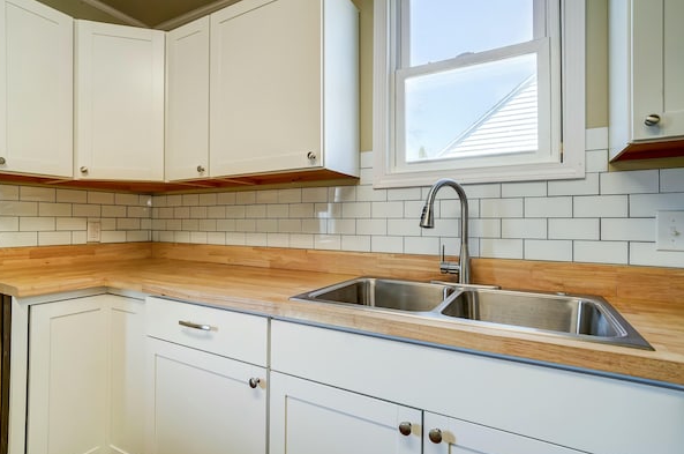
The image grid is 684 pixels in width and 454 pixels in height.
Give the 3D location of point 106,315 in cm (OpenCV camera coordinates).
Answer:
(-100, 38, 141)

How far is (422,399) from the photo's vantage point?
2.60 feet

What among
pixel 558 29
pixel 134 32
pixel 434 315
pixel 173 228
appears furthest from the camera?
pixel 173 228

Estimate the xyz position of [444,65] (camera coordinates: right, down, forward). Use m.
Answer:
(0.44, -0.70, 1.45)

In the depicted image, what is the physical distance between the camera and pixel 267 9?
1.41 meters

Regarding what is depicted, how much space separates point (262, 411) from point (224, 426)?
0.18m

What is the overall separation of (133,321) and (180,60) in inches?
50.2

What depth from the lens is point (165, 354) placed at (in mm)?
1217

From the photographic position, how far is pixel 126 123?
1.71 metres

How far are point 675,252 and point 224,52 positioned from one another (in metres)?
1.87

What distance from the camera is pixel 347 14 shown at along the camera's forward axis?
58.2 inches

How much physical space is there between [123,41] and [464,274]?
198 cm

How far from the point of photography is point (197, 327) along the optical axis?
1.12m

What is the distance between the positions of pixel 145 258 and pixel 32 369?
1.07m

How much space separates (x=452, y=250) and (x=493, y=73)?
736 millimetres

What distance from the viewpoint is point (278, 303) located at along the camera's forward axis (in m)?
0.98

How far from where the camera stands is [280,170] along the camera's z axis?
1.39 metres

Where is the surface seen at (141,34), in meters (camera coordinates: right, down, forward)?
(-1.04, -1.00, 1.71)

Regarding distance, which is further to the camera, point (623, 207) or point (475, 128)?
point (475, 128)

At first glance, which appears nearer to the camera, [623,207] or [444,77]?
[623,207]

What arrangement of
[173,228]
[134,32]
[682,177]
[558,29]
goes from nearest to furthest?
1. [682,177]
2. [558,29]
3. [134,32]
4. [173,228]

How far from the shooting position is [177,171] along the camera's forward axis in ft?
5.60

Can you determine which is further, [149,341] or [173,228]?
[173,228]
